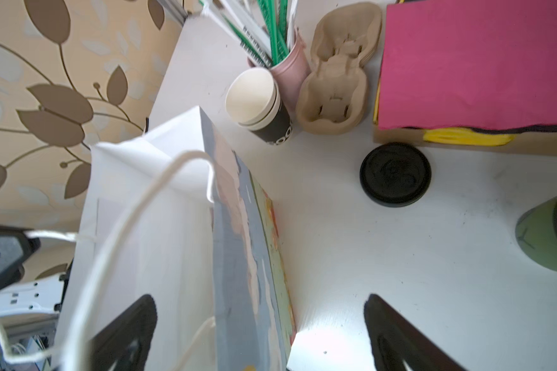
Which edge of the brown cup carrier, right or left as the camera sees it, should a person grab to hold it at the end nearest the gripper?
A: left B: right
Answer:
A
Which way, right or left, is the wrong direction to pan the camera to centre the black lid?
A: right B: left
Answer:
B
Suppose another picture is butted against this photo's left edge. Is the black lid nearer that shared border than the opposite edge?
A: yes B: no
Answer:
B
